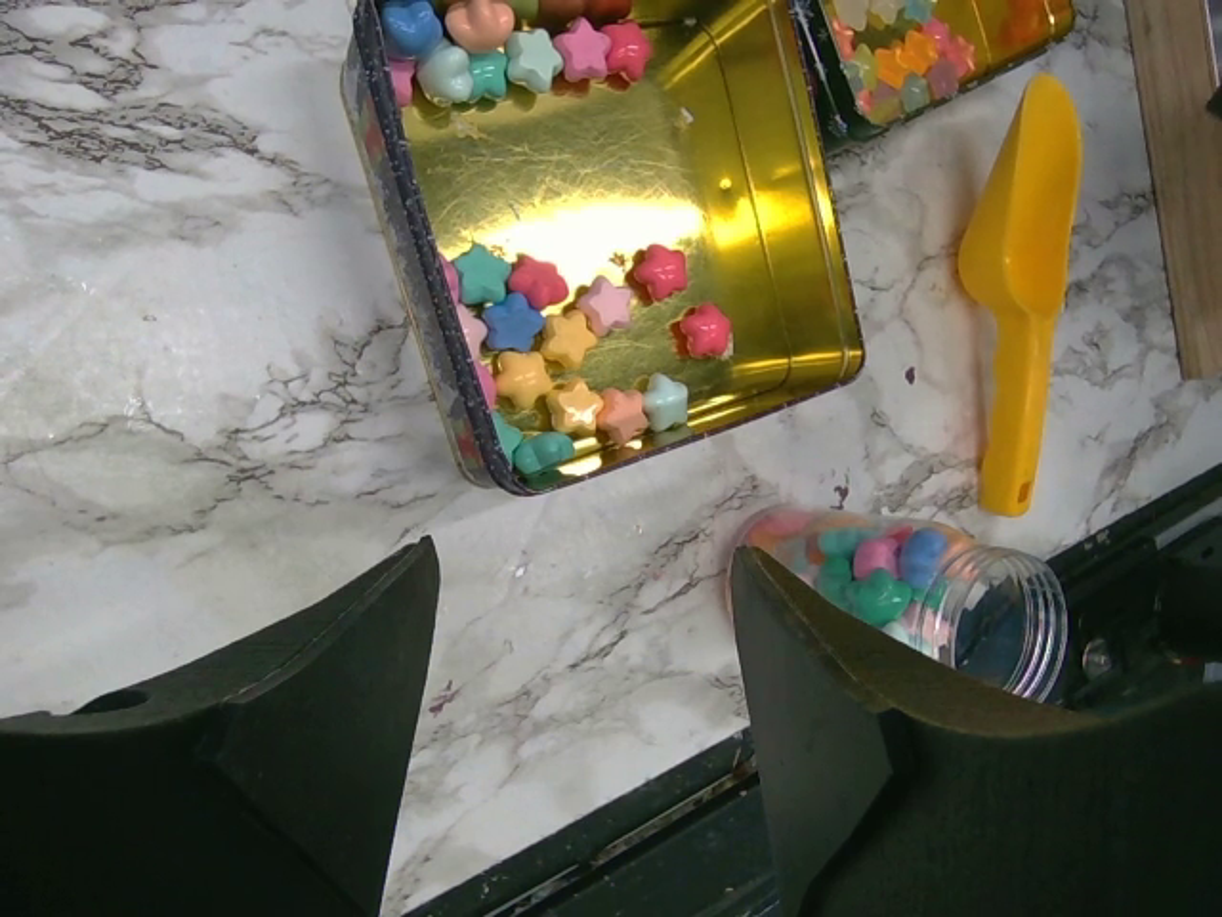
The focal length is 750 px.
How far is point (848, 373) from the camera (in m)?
0.319
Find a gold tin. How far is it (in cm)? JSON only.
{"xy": [697, 161], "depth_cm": 33.5}
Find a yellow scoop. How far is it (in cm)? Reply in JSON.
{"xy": [1016, 243], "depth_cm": 38.2}
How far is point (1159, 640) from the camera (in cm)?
50.8
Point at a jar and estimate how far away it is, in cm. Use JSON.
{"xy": [969, 602], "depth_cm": 27.4}
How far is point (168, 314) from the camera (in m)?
0.250
